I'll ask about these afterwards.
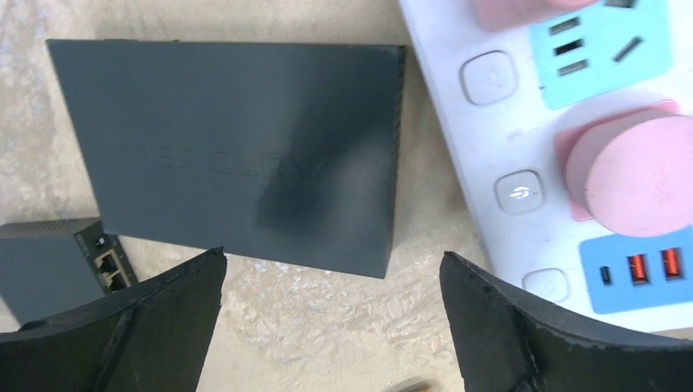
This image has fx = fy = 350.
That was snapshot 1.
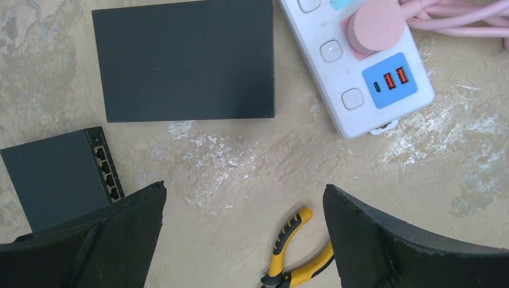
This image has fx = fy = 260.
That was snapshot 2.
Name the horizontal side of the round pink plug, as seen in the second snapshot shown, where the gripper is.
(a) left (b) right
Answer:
(a)
